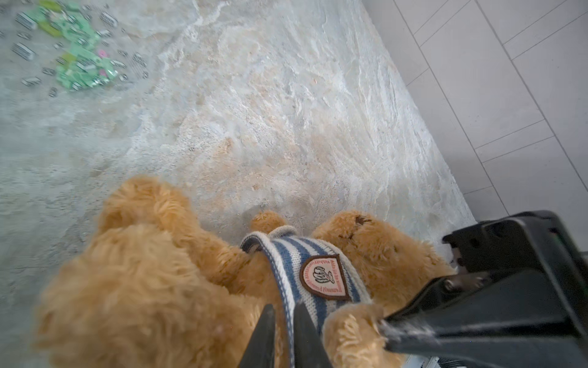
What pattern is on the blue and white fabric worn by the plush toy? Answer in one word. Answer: Stripes
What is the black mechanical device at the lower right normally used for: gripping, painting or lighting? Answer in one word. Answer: Gripping
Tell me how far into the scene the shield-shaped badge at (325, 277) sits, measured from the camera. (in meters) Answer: 0.147 metres.
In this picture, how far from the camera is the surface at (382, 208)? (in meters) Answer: 0.367 metres.
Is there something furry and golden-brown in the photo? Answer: Yes, there is
